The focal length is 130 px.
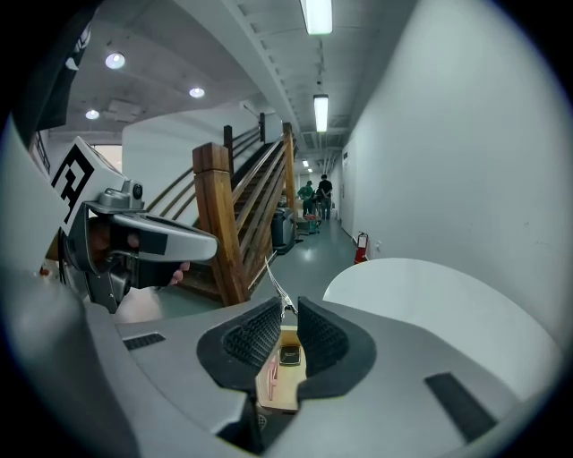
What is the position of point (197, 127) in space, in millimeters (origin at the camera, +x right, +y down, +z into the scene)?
(-1730, -1956, 1853)

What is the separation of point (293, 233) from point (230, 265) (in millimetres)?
1828

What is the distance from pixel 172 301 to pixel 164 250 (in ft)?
5.931

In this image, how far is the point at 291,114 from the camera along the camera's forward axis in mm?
2089

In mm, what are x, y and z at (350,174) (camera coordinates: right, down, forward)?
(1321, -1266, 2714)

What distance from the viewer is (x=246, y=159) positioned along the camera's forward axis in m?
3.618

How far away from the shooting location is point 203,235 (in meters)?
0.125

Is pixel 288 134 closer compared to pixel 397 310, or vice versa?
pixel 397 310

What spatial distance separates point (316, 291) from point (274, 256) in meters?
0.931

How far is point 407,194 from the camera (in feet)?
2.737

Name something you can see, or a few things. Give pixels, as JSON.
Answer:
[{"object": "open drawer", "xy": [278, 384]}]

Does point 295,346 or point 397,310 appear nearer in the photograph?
point 397,310

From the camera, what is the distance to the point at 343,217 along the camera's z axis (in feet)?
11.924

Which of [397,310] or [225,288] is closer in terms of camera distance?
[397,310]

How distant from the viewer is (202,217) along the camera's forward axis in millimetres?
744

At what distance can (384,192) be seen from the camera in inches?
49.17

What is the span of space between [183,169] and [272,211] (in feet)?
5.502

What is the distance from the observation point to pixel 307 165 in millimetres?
4458
